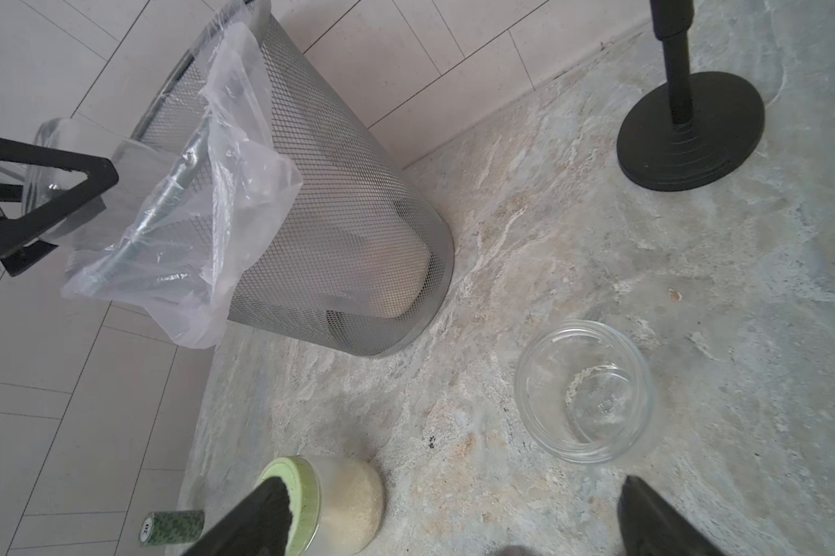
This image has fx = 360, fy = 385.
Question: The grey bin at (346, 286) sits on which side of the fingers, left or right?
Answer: left

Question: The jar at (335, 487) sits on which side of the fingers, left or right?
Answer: left

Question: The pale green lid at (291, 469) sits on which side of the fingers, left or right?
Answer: left

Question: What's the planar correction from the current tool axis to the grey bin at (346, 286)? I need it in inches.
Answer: 4 left and 3 down

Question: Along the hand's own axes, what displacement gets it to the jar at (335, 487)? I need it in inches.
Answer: 4 left, 9 down and 6 forward

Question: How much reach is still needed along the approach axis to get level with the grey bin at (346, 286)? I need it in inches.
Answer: 10

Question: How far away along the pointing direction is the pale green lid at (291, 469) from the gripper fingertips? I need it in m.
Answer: 0.16

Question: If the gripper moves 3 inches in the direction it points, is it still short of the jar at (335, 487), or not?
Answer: Yes

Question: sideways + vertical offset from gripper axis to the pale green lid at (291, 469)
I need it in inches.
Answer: 5 left and 8 down

